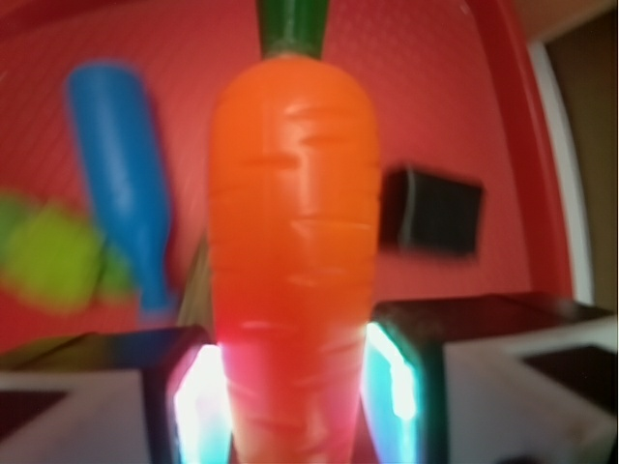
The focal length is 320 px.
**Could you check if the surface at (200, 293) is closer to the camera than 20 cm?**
yes

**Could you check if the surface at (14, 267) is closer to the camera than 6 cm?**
no

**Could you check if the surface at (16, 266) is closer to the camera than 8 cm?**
no

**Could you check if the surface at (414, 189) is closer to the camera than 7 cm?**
no

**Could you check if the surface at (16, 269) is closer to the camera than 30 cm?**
yes

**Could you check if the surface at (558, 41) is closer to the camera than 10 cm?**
no

